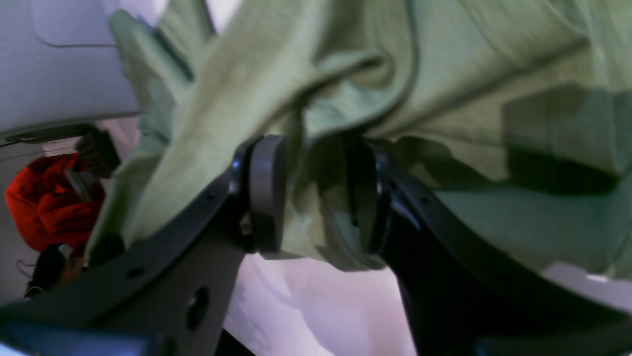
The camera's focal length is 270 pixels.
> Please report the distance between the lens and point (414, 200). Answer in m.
Somewhere near 0.08 metres.
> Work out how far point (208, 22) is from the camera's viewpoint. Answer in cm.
Depth: 22 centimetres.
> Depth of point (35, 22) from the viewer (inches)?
14 inches or so.
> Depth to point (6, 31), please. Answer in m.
The camera is 0.33 metres from point (6, 31).
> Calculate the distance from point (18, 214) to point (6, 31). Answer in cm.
~124 centimetres
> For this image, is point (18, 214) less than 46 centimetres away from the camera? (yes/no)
no
